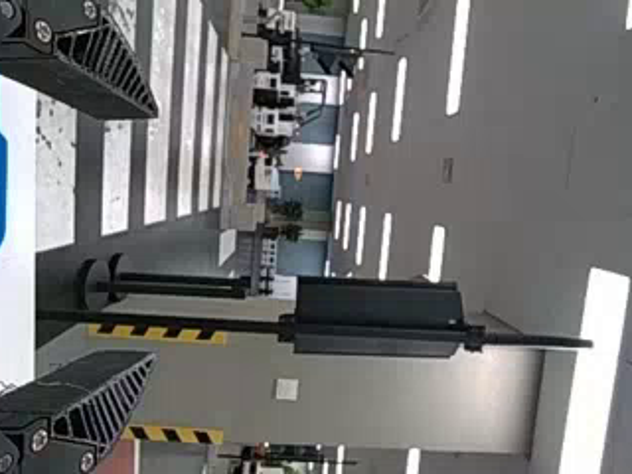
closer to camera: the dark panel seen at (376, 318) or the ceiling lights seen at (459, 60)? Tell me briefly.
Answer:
The dark panel is the nearer one.
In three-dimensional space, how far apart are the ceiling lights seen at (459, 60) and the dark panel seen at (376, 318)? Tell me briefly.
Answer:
Looks like 3.54 m.
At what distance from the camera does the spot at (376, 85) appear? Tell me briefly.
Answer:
8.46 m, roughly.
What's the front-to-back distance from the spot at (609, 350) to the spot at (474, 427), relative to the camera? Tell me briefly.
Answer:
Depth difference is 0.56 m.
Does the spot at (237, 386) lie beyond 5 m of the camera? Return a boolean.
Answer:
False
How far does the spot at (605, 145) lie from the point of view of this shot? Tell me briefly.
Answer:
Somewhere near 2.19 m.
